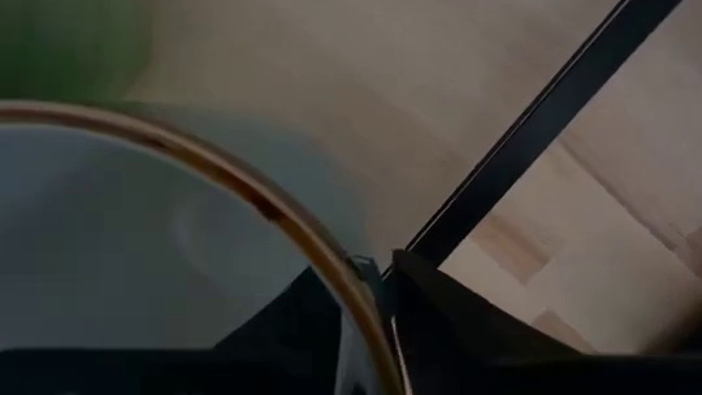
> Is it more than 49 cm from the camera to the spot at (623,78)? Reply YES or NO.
NO
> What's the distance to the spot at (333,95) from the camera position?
I'd say 16.0 cm.
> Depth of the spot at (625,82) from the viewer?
Close to 29.5 cm.
